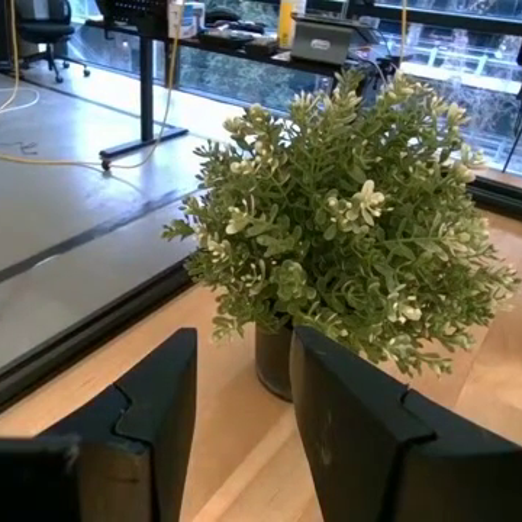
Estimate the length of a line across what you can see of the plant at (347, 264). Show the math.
Actual span ≈ 13.7 cm
Opposite edges: (290, 107), (382, 359)
Span in pixels = √((382 - 290)² + (359 - 107)²) = 268 px
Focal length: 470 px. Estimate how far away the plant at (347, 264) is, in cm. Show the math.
Depth = focal length × actual span / span in pixels = 470 × 13.7 / 268 = 24.0 cm
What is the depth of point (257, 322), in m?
0.276
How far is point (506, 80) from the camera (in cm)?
264.7
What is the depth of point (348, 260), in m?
0.238
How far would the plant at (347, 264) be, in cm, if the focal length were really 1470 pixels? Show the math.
Depth = focal length × actual span / span in pixels = 1470 × 13.7 / 268 = 75.1 cm
